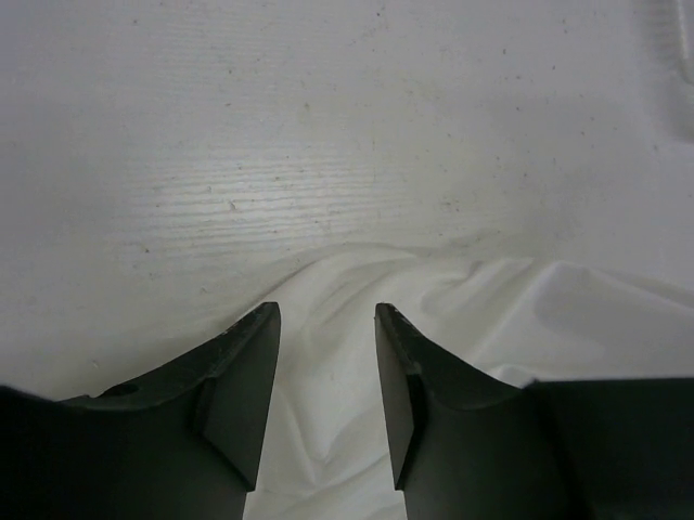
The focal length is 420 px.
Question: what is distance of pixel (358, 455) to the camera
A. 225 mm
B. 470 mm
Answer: A

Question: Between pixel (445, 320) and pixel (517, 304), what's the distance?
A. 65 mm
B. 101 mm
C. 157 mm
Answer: A

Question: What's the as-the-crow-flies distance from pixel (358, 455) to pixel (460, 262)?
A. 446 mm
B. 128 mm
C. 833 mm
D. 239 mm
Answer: B

